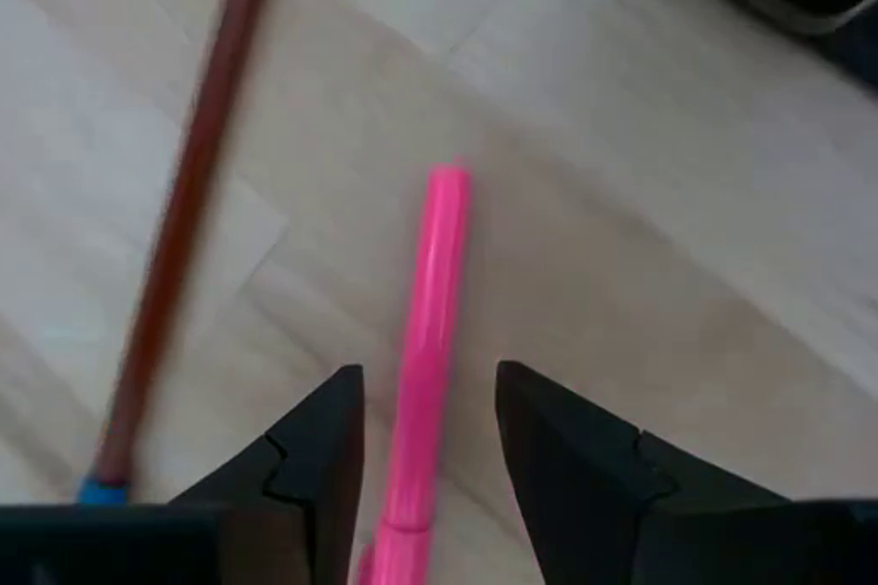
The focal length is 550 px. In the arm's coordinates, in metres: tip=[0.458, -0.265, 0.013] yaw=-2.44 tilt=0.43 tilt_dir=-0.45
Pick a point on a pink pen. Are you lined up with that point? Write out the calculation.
Pink pen: pixel (421, 328)
Spot straight below the gripper: (433, 371)
Error right in the image ≈ -0.002 m
Error up in the image ≈ 0.010 m
Image right, in the arm's axes = (cos(yaw), sin(yaw)) = (cos(-2.44), sin(-2.44)) = (-0.764, -0.645)
Image up, in the arm's axes = (-sin(yaw), cos(yaw)) = (0.645, -0.764)
Move = error right * image right + error up * image up = -0.002 * (-0.764, -0.645) + 0.010 * (0.645, -0.764) = (0.008, -0.006) m
New position = tip + move = (0.458, -0.265) + (0.008, -0.006) = (0.466, -0.271) m
Distance to move = sqrt(0.008^2 + (-0.006)^2) = 0.010 m
Lined up (within 0.02 m)? 0.010 < 0.02, so yes
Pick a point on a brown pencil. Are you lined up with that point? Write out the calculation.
Brown pencil: pixel (176, 243)
Spot straight below the gripper: (433, 371)
Error right in the image ≈ -0.066 m
Error up in the image ≈ 0.031 m
Image right, in the arm's axes = (cos(yaw), sin(yaw)) = (cos(-2.44), sin(-2.44)) = (-0.764, -0.645)
Image up, in the arm's axes = (-sin(yaw), cos(yaw)) = (0.645, -0.764)
Move = error right * image right + error up * image up = -0.066 * (-0.764, -0.645) + 0.031 * (0.645, -0.764) = (0.070, 0.019) m
New position = tip + move = (0.458, -0.265) + (0.070, 0.019) = (0.528, -0.246) m
Distance to move = sqrt(0.070^2 + 0.019^2) = 0.073 m
Lined up (within 0.02 m)? 0.073 >= 0.02, so no
